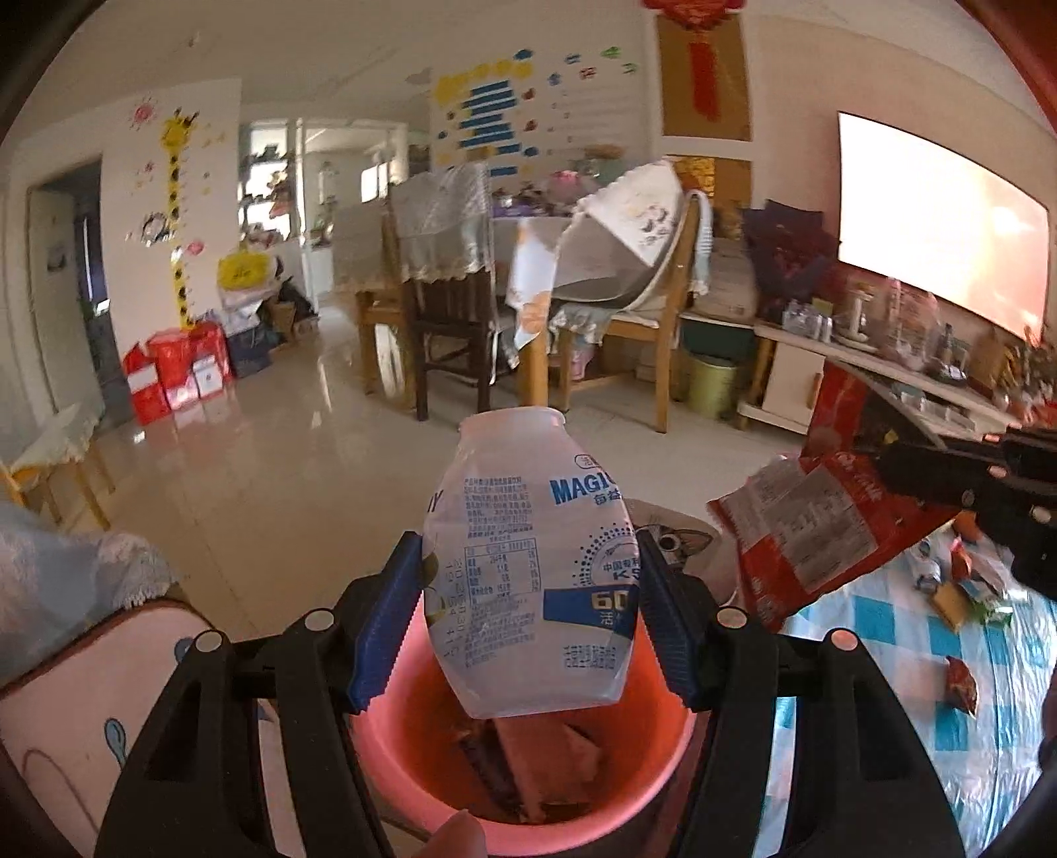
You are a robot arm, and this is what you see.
Estimate the white milk pouch at column 529, row 581's real width, not how big it looks in the image. Tell me briefly. 5.5 cm or so.
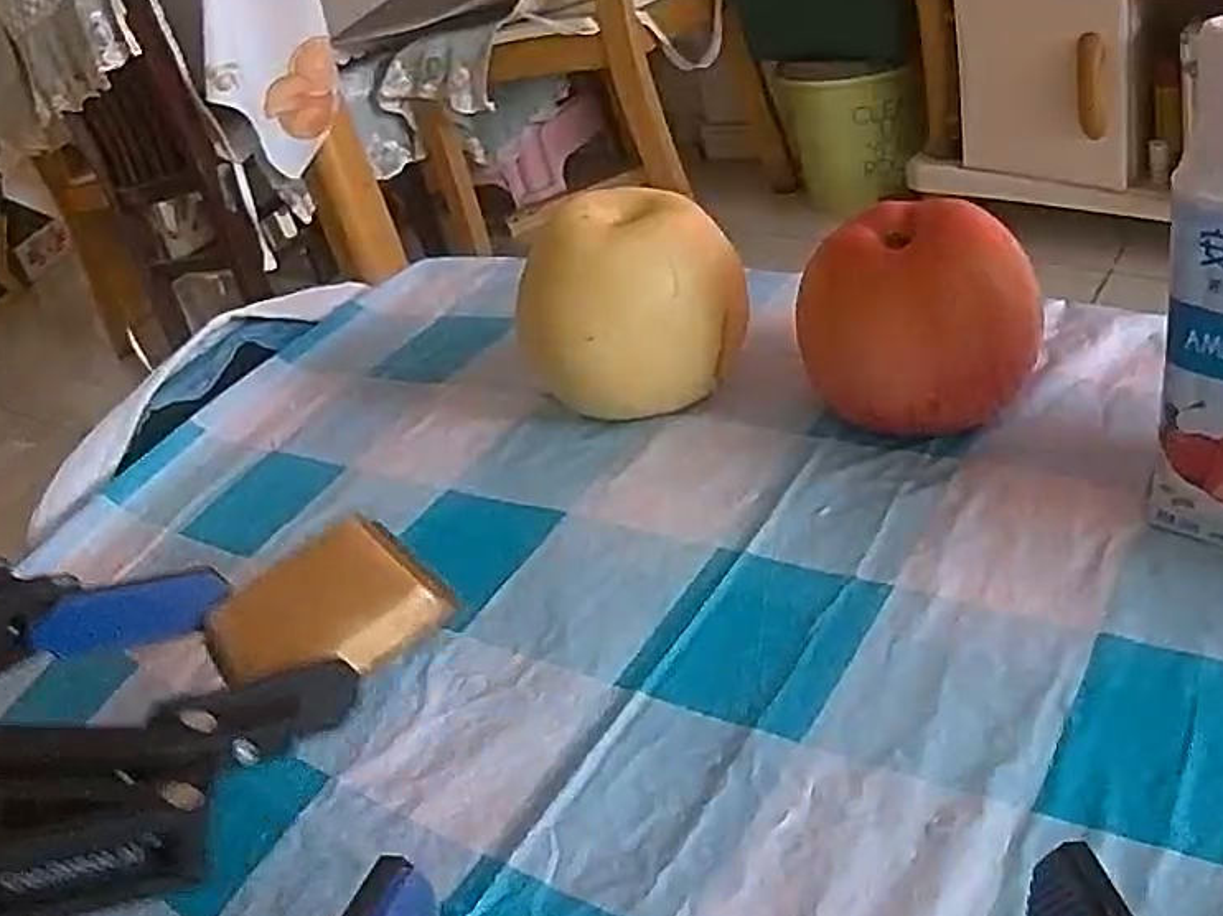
Estimate the red apple at column 918, row 322's real width, not how big it looks in the image. Tell me briefly. 7.5 cm or so.
